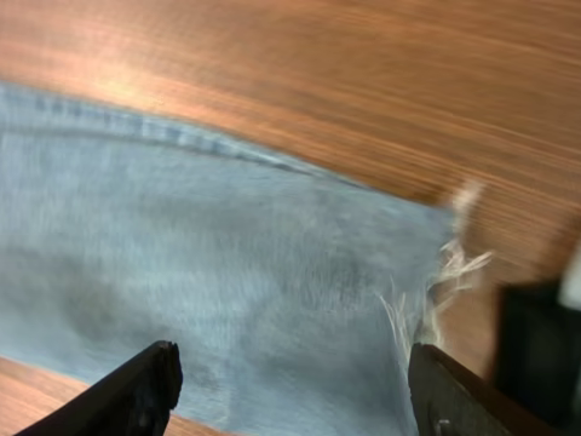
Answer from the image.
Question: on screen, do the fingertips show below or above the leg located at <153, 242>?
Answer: below

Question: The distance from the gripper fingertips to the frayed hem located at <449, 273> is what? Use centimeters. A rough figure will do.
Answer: 15

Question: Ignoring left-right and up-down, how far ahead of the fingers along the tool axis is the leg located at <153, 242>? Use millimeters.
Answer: 148

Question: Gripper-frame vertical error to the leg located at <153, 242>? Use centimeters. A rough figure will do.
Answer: 5 down

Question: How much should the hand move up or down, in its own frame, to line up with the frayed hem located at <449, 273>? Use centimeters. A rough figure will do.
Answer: 5 down

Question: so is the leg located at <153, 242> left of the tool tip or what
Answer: yep

